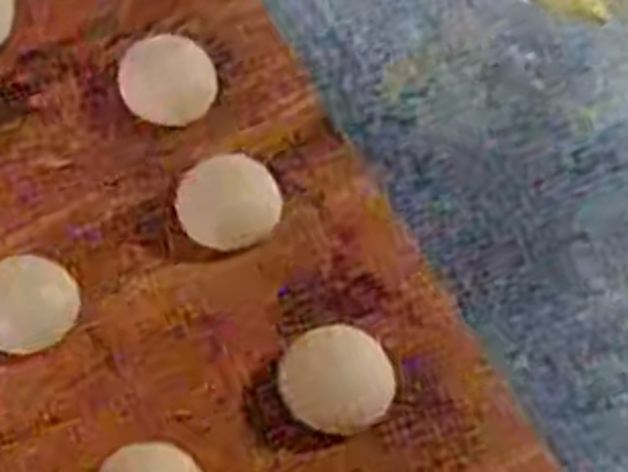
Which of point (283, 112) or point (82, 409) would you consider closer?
point (82, 409)

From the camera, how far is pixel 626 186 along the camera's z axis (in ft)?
2.000

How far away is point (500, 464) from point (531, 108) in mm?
184

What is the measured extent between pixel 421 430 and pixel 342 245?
0.093m

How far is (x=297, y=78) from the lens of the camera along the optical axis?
2.040 feet

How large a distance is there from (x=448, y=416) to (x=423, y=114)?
0.506 feet

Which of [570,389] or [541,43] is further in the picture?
[541,43]

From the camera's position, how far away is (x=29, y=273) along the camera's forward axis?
566mm

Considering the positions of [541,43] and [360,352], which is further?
[541,43]

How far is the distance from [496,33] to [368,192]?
0.392 feet

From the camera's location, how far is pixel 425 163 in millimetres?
604

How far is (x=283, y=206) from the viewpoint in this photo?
587mm

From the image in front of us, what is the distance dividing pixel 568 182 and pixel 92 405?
0.251 meters

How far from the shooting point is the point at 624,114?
628mm

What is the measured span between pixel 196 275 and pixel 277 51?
0.130m

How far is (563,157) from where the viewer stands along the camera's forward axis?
61.5cm

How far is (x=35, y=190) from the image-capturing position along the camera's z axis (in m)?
0.584

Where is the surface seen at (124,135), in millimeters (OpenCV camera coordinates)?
(-92, -49, 600)

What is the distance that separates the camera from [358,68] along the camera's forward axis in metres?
0.630

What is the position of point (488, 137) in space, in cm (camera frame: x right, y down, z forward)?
(8.6, -4.8, 61.6)

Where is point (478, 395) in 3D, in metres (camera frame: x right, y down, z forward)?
(0.073, 0.071, 0.558)
